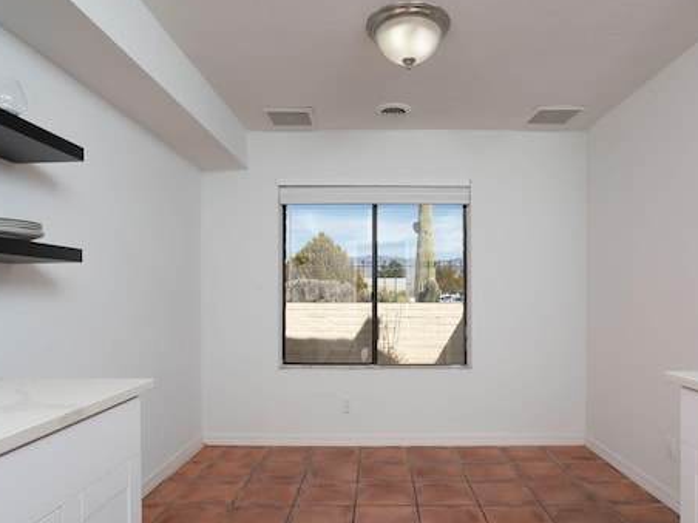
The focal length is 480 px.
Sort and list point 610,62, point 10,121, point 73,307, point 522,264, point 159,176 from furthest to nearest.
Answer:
1. point 522,264
2. point 159,176
3. point 610,62
4. point 73,307
5. point 10,121

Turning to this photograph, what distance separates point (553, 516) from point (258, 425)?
2.19 metres

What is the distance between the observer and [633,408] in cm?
285

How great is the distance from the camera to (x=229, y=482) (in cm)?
294

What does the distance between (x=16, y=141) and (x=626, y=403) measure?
11.2 ft

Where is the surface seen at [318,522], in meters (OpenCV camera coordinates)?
(-0.15, 1.35, 2.40)

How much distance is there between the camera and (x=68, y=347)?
2.14 m

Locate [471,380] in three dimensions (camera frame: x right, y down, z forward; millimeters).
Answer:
(959, 927, 3605)

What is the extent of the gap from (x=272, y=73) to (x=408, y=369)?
2290 millimetres

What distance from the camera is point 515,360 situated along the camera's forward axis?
11.8ft

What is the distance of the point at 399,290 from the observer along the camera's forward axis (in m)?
3.81

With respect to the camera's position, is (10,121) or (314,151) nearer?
(10,121)

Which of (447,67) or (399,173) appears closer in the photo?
(447,67)

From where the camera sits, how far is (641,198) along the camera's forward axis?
9.39ft

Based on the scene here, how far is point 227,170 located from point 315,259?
973mm

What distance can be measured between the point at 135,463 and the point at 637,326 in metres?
2.83

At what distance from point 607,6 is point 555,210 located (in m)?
1.79

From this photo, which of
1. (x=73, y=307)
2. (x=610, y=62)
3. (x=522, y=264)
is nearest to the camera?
(x=73, y=307)

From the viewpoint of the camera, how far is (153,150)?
299 centimetres

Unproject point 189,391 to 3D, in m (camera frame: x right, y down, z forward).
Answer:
(-1.15, 0.94, 3.46)

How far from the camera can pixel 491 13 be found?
84.4 inches

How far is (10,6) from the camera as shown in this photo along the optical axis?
66.2 inches
